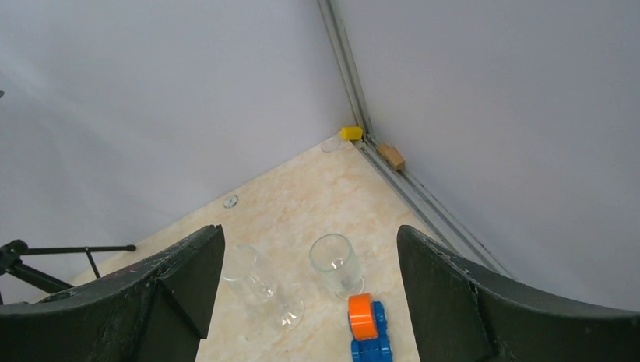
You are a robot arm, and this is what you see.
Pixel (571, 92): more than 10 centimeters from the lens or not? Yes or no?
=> yes
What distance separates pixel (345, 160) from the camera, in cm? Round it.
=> 82 centimeters
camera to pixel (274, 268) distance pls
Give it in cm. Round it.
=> 67 centimeters
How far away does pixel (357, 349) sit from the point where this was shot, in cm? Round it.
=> 48 centimeters
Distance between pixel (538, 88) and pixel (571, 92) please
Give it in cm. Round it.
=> 3 centimeters
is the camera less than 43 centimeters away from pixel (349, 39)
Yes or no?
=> no
